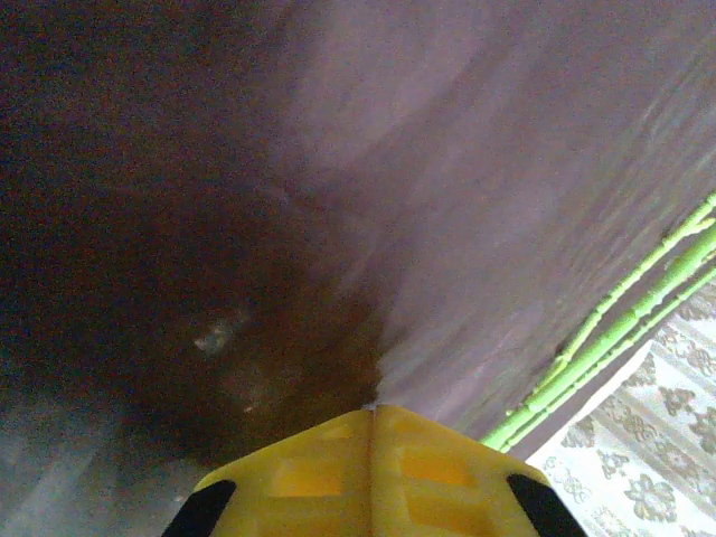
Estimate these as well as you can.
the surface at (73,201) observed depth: 1.4 inches.
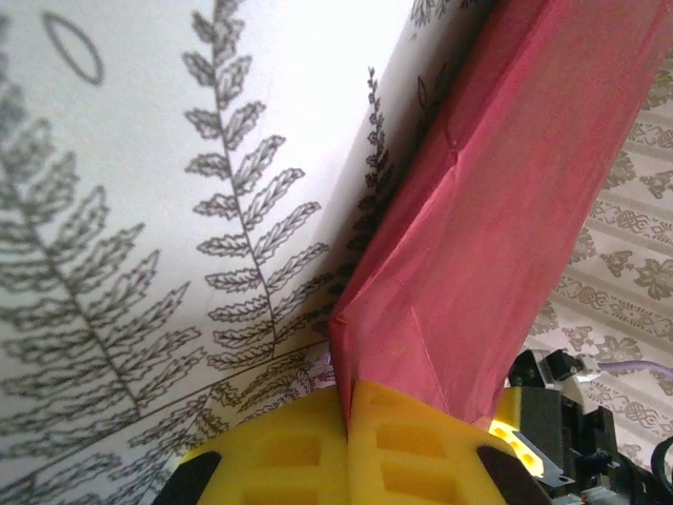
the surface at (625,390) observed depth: 26.1 inches.
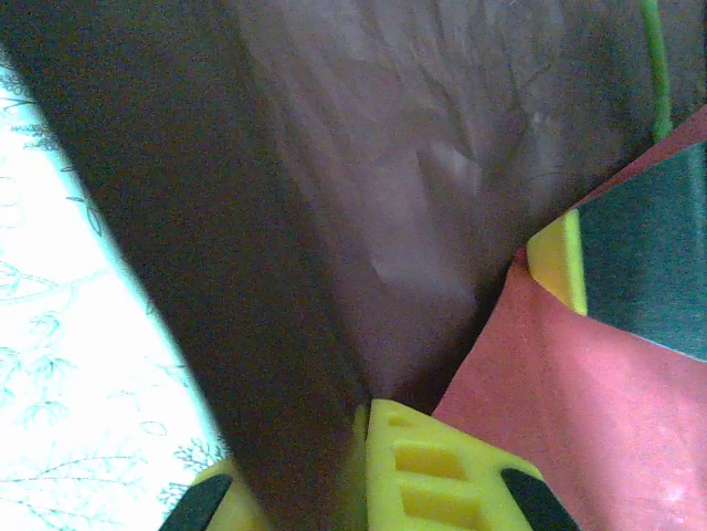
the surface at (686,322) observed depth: 4.7 inches.
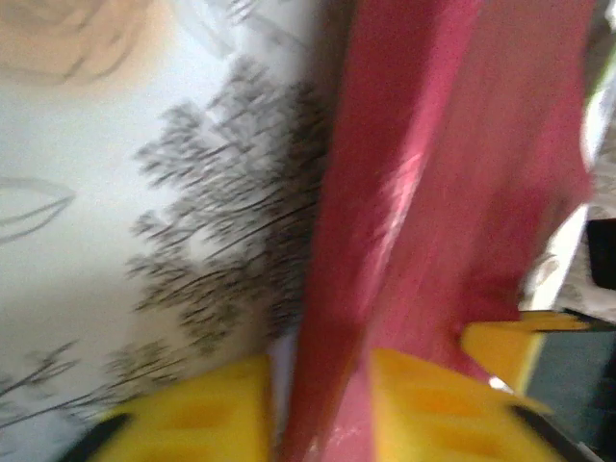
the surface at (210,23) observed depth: 2.4 inches.
